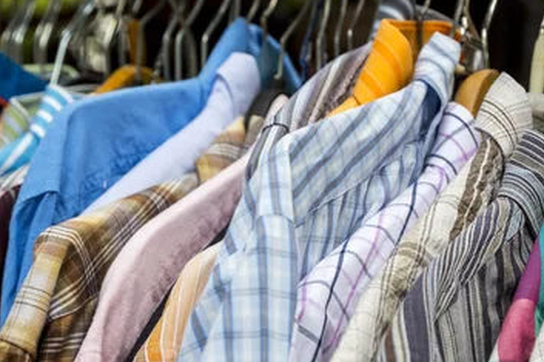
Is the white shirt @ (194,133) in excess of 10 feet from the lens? No.
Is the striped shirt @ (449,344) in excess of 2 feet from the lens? Yes.
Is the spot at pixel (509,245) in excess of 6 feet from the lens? No.
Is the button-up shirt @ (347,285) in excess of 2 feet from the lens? Yes.
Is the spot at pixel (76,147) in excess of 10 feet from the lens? No.
